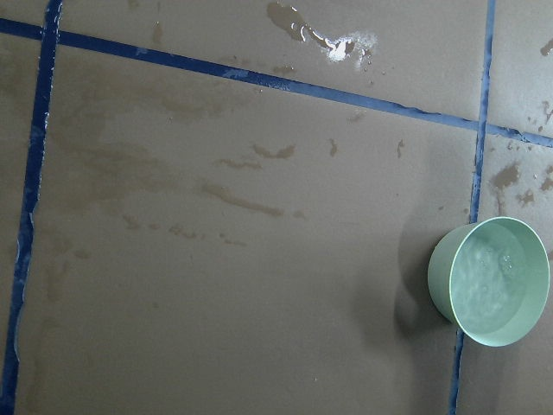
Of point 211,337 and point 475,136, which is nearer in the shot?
point 211,337

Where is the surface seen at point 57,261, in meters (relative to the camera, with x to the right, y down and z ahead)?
(-0.160, 0.038, 0.293)

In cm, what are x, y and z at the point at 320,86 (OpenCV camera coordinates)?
(3.9, -10.9, 35.6)

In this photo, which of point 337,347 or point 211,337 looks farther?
point 337,347

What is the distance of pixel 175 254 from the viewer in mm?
320

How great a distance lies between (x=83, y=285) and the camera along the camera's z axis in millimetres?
299

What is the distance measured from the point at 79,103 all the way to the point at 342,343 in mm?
296

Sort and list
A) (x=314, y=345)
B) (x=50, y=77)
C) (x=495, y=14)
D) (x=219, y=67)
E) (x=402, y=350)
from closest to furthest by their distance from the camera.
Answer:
(x=50, y=77) < (x=219, y=67) < (x=314, y=345) < (x=402, y=350) < (x=495, y=14)

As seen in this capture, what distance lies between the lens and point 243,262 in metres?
0.337

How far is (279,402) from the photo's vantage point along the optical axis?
349 millimetres

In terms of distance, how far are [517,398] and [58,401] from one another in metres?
0.449

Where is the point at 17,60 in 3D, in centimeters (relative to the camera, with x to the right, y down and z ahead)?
(-18.3, -10.6, 28.3)

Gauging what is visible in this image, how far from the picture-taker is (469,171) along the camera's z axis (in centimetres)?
40.9

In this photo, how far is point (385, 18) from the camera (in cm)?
37.5

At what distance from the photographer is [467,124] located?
0.406 m

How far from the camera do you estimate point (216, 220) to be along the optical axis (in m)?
0.329

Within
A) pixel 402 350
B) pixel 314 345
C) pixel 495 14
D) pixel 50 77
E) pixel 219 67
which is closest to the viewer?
pixel 50 77

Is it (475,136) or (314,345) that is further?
(475,136)

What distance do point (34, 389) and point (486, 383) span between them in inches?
16.55

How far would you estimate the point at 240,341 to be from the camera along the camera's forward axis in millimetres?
337

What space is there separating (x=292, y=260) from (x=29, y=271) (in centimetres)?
20.1

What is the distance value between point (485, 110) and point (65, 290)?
0.421 meters

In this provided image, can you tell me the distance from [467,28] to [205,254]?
13.46 inches
